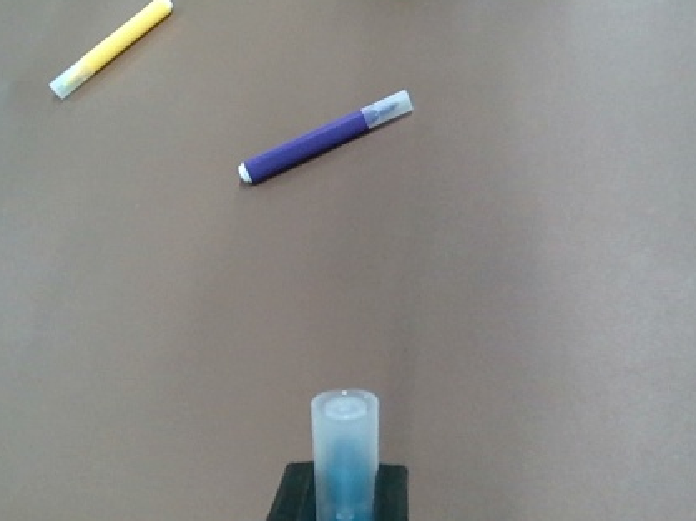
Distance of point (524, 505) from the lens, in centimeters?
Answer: Approximately 30.7 centimetres
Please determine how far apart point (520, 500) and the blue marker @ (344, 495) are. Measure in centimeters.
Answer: Approximately 19.7 centimetres
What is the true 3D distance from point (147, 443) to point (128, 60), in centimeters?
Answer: Approximately 35.8 centimetres
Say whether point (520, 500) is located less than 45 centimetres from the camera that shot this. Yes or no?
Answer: Yes
